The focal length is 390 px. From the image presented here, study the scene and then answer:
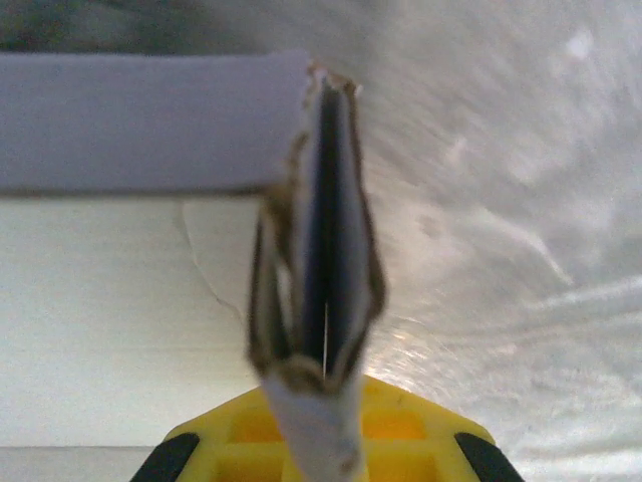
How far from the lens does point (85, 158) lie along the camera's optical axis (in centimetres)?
6.2

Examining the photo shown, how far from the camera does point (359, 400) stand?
7.6 cm

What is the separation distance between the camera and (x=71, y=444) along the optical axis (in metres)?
0.16

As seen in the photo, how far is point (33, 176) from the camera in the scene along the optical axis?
0.208 ft

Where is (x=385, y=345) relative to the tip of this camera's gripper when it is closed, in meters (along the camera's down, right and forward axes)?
(-0.010, 0.015, 0.003)

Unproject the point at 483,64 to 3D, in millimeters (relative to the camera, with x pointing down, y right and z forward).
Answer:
(-25, 22, 54)

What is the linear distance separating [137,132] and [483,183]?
5.7 cm

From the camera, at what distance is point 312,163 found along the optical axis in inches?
2.49

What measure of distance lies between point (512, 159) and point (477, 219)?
0.041 ft

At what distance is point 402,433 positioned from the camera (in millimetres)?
72

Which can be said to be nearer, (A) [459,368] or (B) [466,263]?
(B) [466,263]

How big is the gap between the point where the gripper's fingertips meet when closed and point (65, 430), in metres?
0.12

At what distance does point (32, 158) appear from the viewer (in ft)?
0.20

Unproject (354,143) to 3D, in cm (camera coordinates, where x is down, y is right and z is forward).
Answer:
(-1.6, 0.5, 6.3)

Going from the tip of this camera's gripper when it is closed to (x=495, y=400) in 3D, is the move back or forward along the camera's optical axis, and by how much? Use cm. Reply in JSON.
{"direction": "forward", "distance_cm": 2.0}

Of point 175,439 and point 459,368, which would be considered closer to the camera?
point 175,439

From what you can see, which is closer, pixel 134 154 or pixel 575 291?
pixel 134 154

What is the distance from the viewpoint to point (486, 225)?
72mm

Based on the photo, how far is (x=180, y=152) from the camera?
62 millimetres

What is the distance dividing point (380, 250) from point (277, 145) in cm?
2.9

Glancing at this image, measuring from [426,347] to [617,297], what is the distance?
1.68 inches

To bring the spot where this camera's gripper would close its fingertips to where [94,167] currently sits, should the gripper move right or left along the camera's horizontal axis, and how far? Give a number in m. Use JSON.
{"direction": "left", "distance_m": 0.038}

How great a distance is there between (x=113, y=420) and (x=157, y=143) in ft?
0.41

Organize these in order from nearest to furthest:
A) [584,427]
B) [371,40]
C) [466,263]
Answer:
[371,40] < [466,263] < [584,427]

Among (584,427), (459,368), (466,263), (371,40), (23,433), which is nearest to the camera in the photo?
(371,40)

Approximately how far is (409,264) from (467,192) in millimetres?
19

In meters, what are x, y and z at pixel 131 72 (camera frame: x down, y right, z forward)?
(-0.025, -0.028, 0.058)
